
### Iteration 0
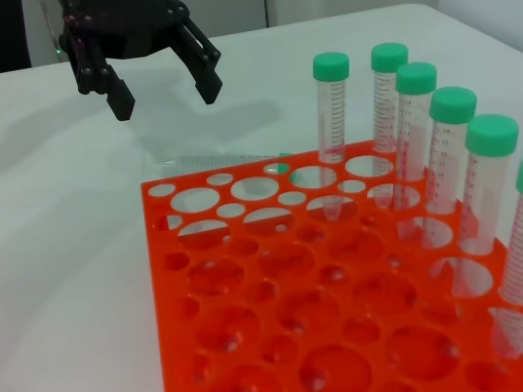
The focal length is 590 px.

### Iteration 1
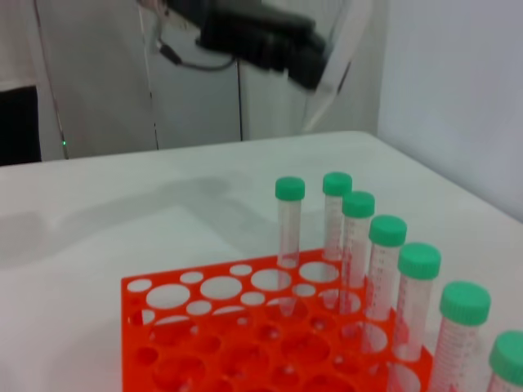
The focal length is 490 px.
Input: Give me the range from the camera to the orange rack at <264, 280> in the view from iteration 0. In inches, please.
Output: 11.4 in from the camera.
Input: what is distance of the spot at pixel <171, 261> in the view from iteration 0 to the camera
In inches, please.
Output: I'd say 12.3 in.
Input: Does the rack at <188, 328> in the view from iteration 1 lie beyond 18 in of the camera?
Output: no
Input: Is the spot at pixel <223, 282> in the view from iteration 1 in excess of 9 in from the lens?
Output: yes
